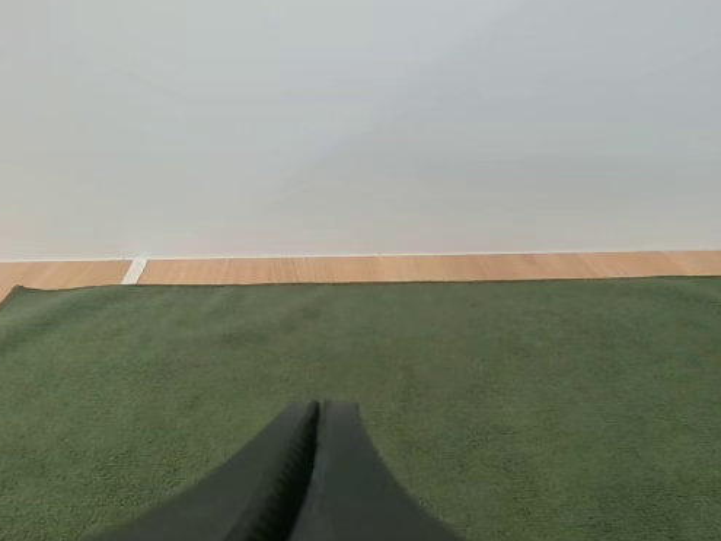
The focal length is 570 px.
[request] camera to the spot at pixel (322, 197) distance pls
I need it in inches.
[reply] About 18.6 in from the camera.
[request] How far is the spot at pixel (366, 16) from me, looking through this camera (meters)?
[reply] I'd estimate 0.406 m.
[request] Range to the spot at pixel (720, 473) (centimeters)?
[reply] About 28.0 cm.
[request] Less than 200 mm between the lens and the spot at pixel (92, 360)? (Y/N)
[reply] N
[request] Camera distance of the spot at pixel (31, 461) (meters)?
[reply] Roughly 0.290 m from the viewpoint.
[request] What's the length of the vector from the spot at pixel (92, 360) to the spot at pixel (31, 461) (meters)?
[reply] Roughly 0.081 m in a straight line.
